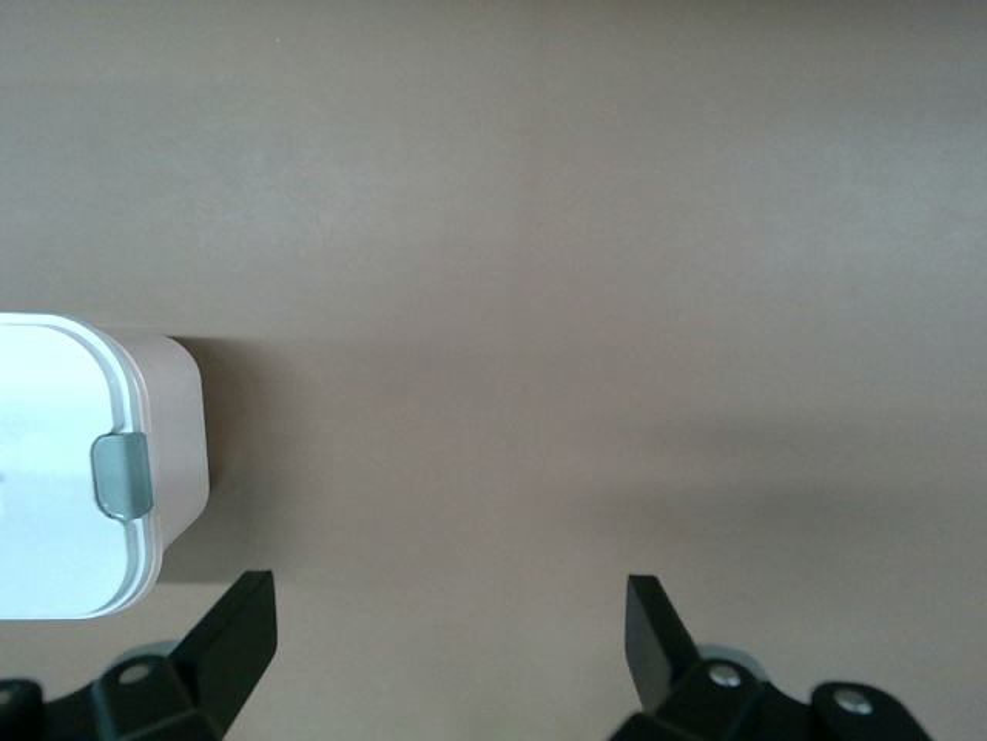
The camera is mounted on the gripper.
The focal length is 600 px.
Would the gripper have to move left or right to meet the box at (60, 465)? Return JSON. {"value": "left"}
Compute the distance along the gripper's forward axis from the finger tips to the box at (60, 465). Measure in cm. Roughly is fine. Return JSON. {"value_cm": 26}
